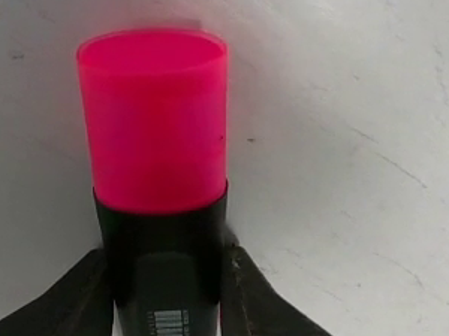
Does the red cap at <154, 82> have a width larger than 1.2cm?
Yes
